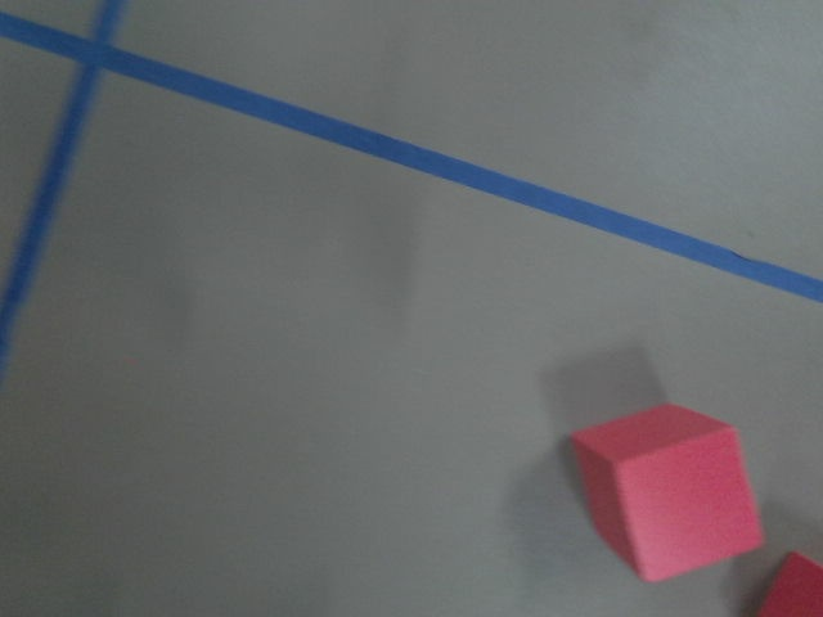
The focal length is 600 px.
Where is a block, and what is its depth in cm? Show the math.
Location: (673, 508)
Opposite edges: (645, 411), (691, 570)
Size in the image = √((691 - 645)² + (570 - 411)²) = 166 px
Actual size ≈ 7.0 cm
Depth = focal length × actual size / size in the image = 600 × 7.0 / 166 = 25.3 cm
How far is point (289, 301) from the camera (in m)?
0.269
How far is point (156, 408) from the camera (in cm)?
26.6
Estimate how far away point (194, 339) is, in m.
0.266
